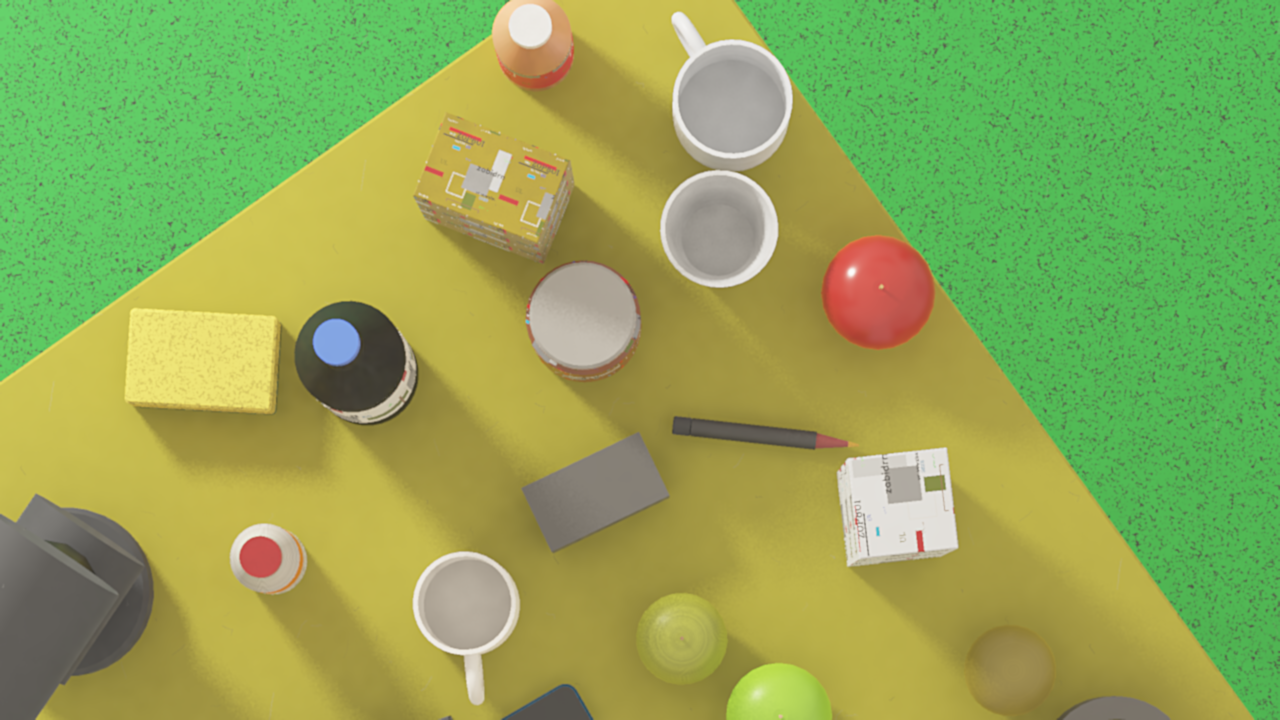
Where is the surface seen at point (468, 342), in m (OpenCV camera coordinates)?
(-0.127, -0.013, 3.151)

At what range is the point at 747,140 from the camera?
3158mm

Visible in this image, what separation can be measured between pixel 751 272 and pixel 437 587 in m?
0.331

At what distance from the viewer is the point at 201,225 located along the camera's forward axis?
3.952 meters

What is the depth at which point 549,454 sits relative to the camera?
314.5cm

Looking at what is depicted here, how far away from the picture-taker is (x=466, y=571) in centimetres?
313.4

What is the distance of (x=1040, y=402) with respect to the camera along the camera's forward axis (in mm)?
3934

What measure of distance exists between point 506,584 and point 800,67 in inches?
38.07

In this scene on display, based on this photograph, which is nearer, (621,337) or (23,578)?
(23,578)

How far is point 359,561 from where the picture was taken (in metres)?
3.140

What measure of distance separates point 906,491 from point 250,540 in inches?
18.59

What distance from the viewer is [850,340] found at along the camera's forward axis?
10.185 ft

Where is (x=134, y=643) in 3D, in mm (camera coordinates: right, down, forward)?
(-371, 208, 3124)

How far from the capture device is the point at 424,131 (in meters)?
3.164

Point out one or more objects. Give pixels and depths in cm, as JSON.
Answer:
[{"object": "bottle", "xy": [268, 559], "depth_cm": 303.5}, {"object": "mug", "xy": [729, 101], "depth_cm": 316.0}]

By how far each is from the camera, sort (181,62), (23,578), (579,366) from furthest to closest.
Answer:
(181,62) > (579,366) > (23,578)

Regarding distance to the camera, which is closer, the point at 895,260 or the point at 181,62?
the point at 895,260

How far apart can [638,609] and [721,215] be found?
0.298 metres
